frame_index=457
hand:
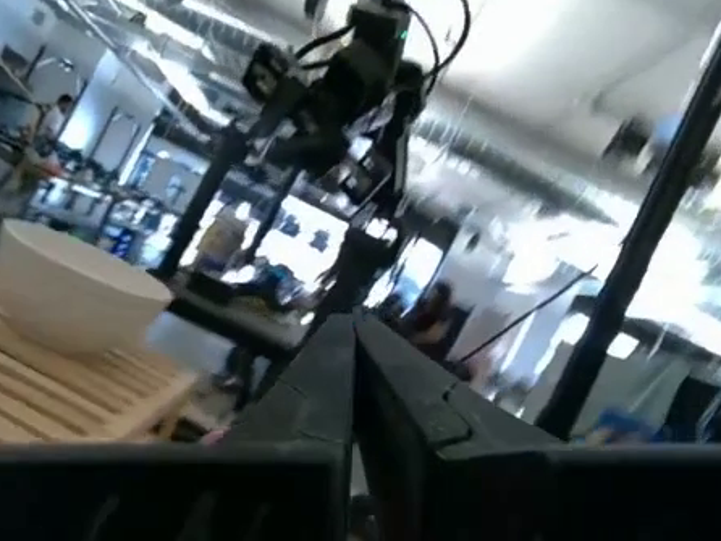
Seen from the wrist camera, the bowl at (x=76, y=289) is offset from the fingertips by 7.3 inches left.
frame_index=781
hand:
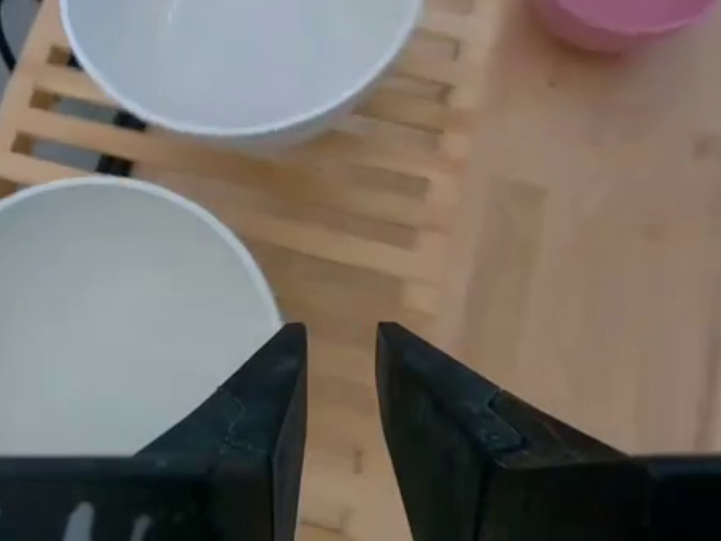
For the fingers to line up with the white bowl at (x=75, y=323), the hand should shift 4.0 inches left.
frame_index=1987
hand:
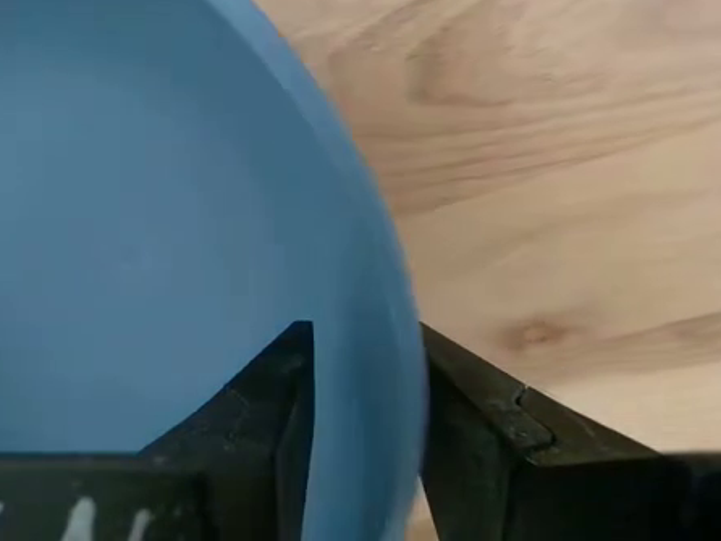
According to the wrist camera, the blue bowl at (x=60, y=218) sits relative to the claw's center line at 0.7 inches up.
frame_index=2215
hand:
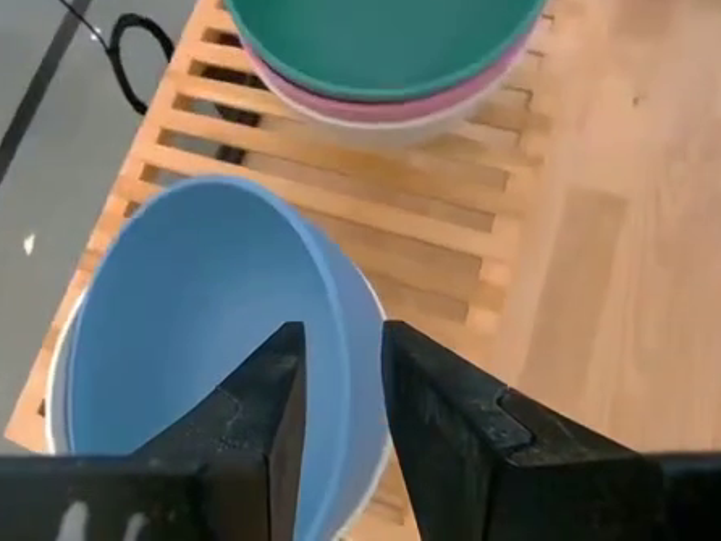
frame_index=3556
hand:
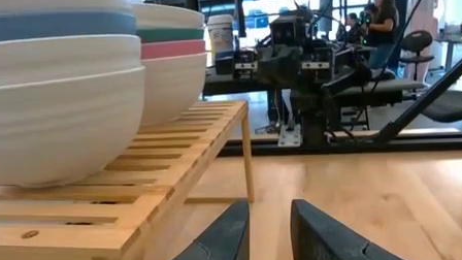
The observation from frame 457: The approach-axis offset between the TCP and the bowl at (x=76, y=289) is 10.5 inches.
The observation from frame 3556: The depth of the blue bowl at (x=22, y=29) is 6.7 inches.
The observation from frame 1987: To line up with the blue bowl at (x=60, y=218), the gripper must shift left.
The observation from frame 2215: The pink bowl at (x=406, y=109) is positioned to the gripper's right.
